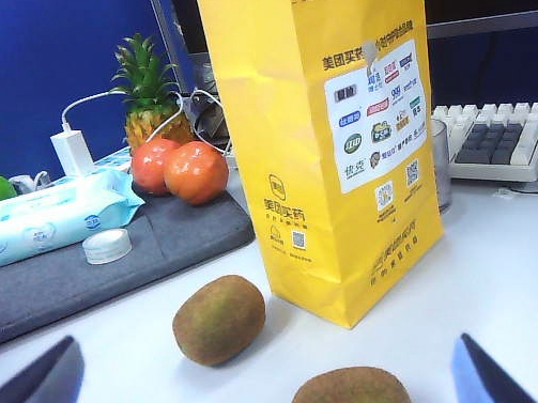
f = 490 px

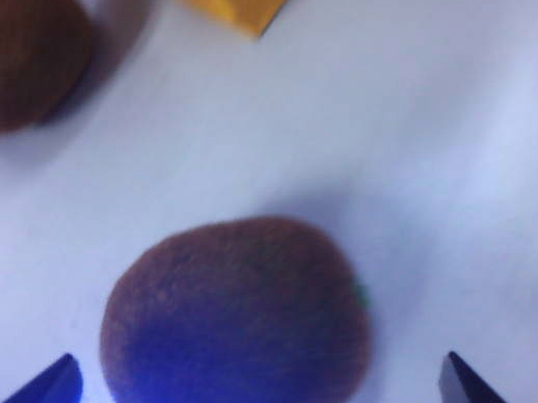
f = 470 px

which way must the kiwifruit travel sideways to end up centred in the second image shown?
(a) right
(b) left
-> (a) right
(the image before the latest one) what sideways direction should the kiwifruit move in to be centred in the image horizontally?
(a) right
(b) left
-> (b) left
